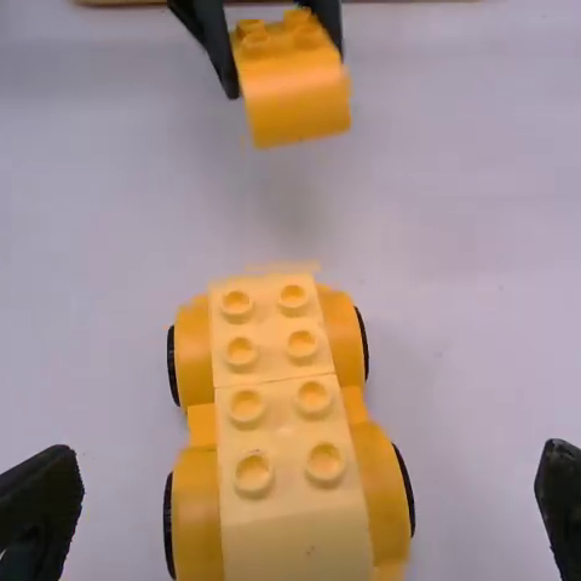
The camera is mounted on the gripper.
Prompt: Can you confirm the jaws are lined up with the yellow studded block at column 293, row 75 to within 30 mm?
Response: no

Prompt: How far must the end effector move forward until its tips are level with the yellow studded block at column 293, row 75? Measure in mm. Number only.
Response: 89

